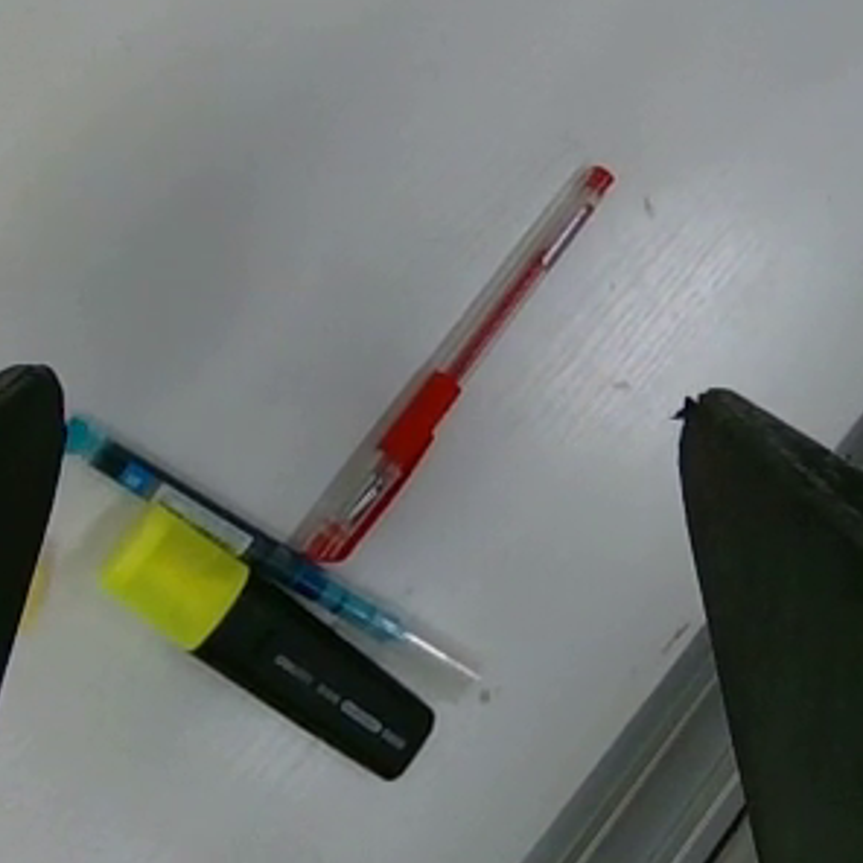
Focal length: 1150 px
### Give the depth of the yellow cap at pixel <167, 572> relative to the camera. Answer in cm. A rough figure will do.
30 cm

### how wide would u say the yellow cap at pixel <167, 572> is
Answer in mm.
33 mm

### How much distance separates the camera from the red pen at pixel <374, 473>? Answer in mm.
333 mm

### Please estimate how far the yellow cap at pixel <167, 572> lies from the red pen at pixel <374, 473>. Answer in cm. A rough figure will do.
7 cm

